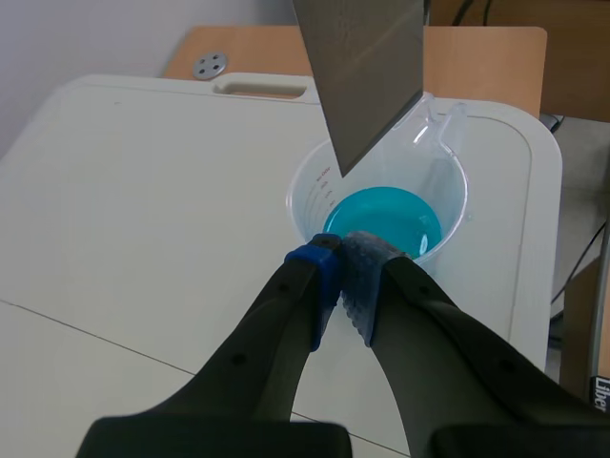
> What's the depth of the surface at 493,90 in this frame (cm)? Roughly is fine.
58 cm
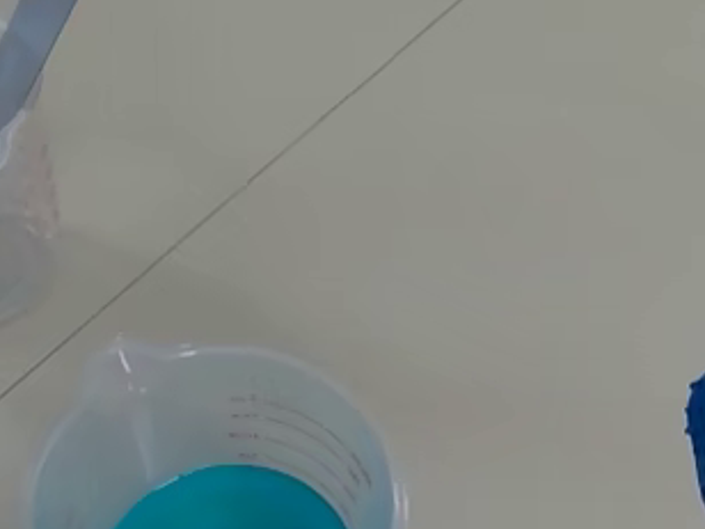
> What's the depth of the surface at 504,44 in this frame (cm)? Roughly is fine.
48 cm
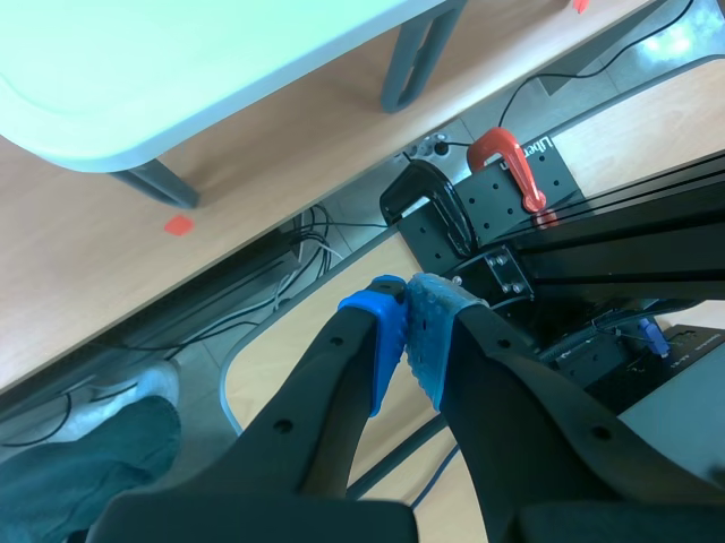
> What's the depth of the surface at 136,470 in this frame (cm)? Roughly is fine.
92 cm
